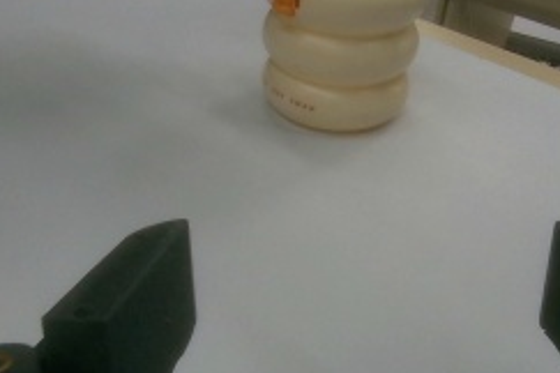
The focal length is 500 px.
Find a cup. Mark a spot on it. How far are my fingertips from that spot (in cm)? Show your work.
Where the fingertips would meet: at (361, 243), depth ~ 11.2 cm
Cup: at (337, 31), depth ~ 28.3 cm
Forward = object depth - fingertip depth = 28.3 - 11.2 = 17.1 cm
Right of the fingertips ~ 0.0 cm
Down from the fingertips ~ -11.0 cm
Total distance = sqrt(forward**2 + right**2 + down**2) = sqrt(17.1**2 + 0.0**2 + (-11.0)**2) = 20.3 cm
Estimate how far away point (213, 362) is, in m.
0.20
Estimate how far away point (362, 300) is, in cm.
22.7
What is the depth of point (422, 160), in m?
0.32
